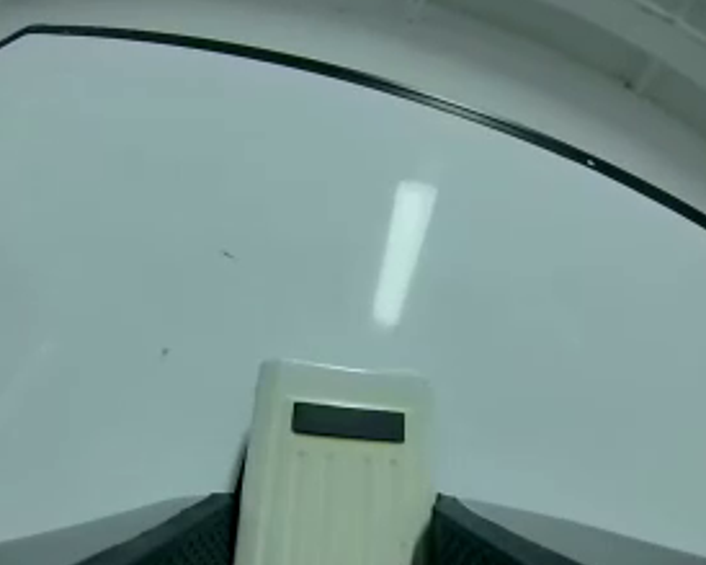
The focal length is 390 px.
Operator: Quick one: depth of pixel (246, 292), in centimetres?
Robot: 16.4 cm
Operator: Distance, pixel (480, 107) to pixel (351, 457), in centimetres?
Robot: 119.3 cm
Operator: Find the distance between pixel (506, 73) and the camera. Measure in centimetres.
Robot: 128.3 cm
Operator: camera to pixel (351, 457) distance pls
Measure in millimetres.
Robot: 94 mm
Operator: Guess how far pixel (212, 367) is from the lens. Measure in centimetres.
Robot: 14.3 cm
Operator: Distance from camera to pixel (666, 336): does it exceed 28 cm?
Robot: no
